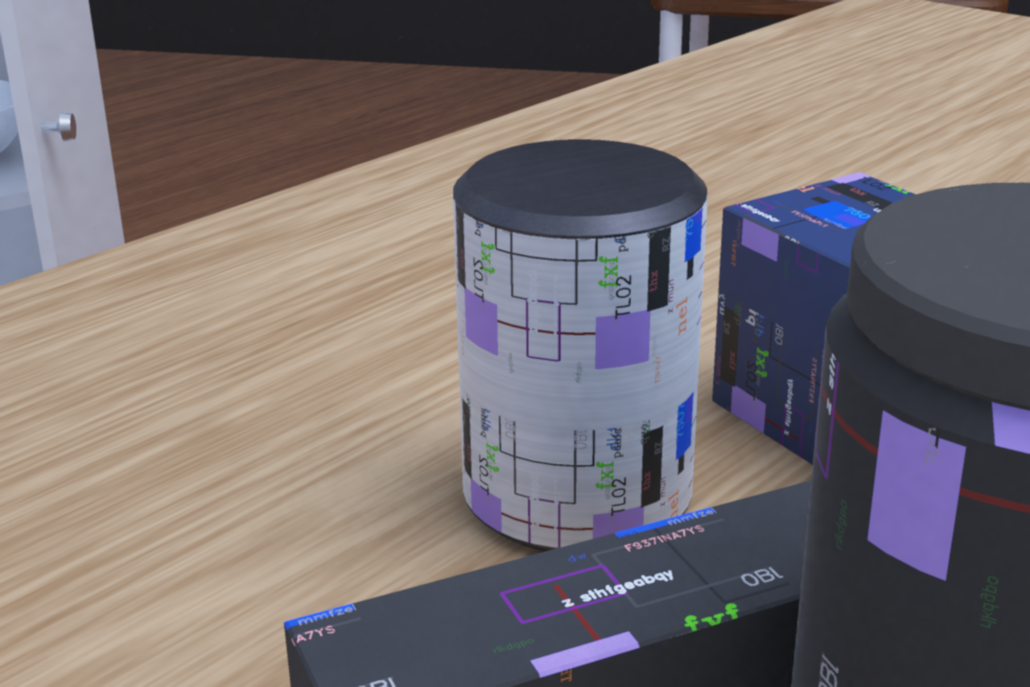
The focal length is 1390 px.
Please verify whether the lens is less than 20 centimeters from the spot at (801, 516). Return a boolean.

False

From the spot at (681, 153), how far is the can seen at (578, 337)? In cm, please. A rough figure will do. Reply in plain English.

The can seen at (578, 337) lies at a distance from the spot at (681, 153) of about 39 centimeters.

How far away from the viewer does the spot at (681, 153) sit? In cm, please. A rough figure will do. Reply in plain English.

The estimated depth of the spot at (681, 153) from the camera is 76 centimeters.

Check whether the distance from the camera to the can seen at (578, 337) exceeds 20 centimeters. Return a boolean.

True

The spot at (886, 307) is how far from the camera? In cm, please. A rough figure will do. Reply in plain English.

The distance between the camera and the spot at (886, 307) comes out to 25 centimeters.

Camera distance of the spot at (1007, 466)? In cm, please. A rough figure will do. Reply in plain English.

The range from the camera to the spot at (1007, 466) is 24 centimeters.

